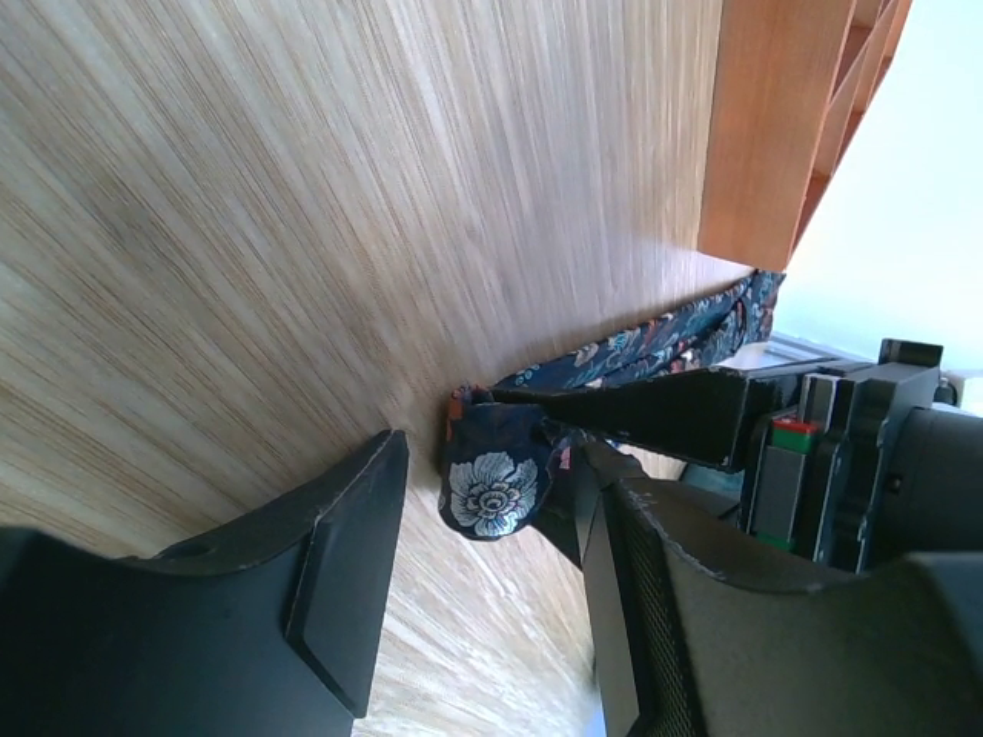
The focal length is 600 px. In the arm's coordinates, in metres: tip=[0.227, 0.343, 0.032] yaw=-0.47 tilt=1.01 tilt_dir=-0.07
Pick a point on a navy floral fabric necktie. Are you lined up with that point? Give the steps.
Navy floral fabric necktie: pixel (507, 452)
Spot straight below the gripper: (421, 413)
Error right in the image ≈ 0.001 m
Error up in the image ≈ -0.002 m
Image right, in the arm's axes = (cos(yaw), sin(yaw)) = (cos(-0.47), sin(-0.47)) = (0.892, -0.453)
Image up, in the arm's axes = (-sin(yaw), cos(yaw)) = (0.453, 0.892)
Move = error right × image right + error up × image up = 0.001 × (0.892, -0.453) + (-0.002) × (0.453, 0.892) = (0.000, -0.002) m
Goal = tip + move = (0.227, 0.343) + (0.000, -0.002) = (0.227, 0.341) m
Length of the move = √(0.000² + (-0.002)²) = 0.002 m
Lined up (within 0.02 m)? 0.002 < 0.02, so yes
